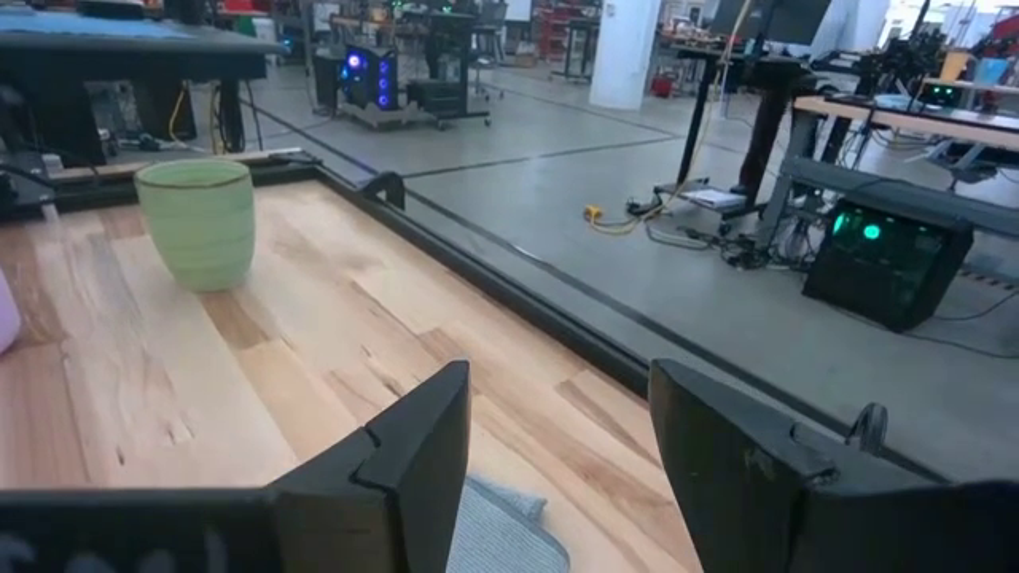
Relative to the camera, the light purple mug located at x=8, y=309 sits at a depth of 15 in.
The longest visible dimension of the green mug located at x=196, y=191 is 5 in.
Out of the green mug located at x=196, y=191 and the grey cloth located at x=503, y=543, the one further from the camera is the green mug.
